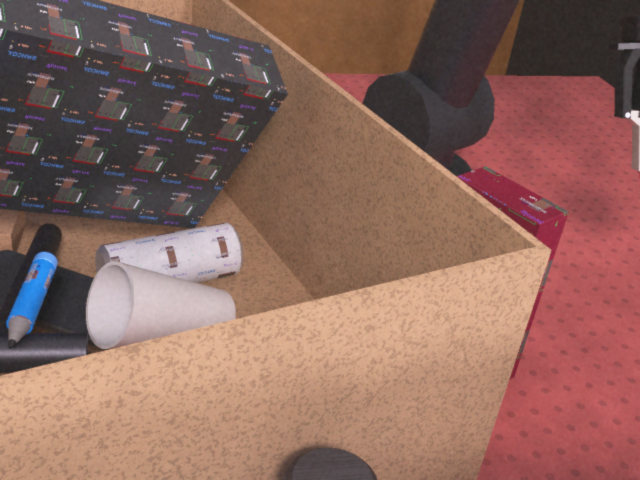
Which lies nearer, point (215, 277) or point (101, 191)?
point (101, 191)

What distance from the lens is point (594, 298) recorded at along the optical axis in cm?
86.7

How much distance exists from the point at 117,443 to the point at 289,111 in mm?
436

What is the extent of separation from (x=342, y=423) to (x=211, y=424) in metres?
0.095

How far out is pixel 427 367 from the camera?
0.514 metres

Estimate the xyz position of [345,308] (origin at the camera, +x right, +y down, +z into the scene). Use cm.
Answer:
(1.4, 3.8, 44.4)

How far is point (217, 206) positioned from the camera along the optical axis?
92.9cm

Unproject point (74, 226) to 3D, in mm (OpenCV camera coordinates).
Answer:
(-261, -14, 860)

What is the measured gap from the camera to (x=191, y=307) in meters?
0.668

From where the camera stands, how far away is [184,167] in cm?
72.0

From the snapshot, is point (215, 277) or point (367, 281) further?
point (215, 277)

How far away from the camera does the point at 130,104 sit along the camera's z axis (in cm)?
63.8

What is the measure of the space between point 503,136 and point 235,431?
2.796 feet

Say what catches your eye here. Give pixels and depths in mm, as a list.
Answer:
- can (181,253): 761 mm
- marker (30,297): 548 mm

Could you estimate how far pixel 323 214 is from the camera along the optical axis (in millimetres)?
754

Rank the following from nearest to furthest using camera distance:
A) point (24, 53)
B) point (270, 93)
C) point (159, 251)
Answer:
point (24, 53) → point (270, 93) → point (159, 251)

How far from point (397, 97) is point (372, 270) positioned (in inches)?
11.82

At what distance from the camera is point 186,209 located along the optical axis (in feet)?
2.528
